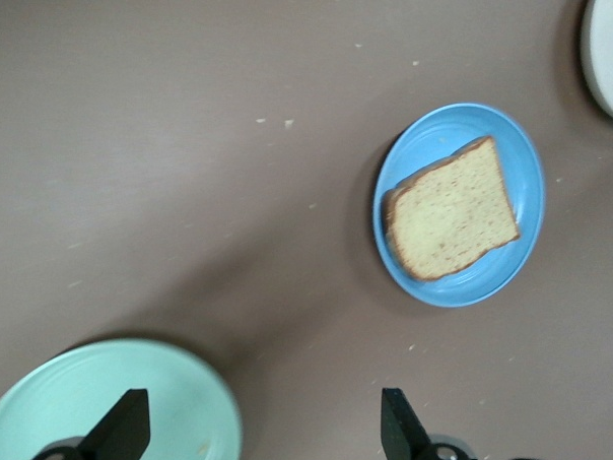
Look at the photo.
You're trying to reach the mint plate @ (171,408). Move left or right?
left
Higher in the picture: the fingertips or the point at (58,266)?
the point at (58,266)
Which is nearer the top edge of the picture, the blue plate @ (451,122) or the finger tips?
the blue plate @ (451,122)
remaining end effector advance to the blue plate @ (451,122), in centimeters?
24.0 centimeters
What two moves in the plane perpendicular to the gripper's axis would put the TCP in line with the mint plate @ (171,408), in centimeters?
left: 9.6 centimeters, then down: 9.5 centimeters
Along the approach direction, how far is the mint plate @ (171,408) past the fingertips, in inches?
6.8 inches
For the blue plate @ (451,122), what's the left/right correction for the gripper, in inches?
right: 6.6 inches
